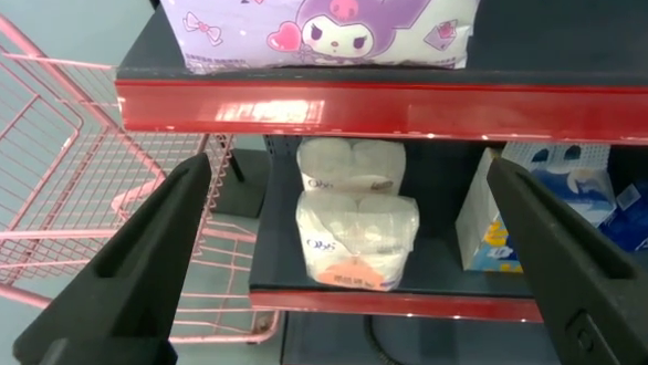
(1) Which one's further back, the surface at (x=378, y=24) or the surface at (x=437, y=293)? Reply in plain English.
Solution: It would be the surface at (x=437, y=293).
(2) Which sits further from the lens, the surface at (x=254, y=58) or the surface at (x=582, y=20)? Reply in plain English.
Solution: The more distant is the surface at (x=582, y=20).
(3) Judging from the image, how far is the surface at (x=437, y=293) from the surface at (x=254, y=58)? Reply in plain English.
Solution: roughly 49.2 cm
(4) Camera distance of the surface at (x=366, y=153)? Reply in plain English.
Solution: I'd estimate 53.4 cm.
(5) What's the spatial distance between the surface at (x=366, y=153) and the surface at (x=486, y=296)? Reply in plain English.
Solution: About 30.9 cm apart.
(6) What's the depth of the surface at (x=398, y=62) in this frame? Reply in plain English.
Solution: That's 23.9 cm.
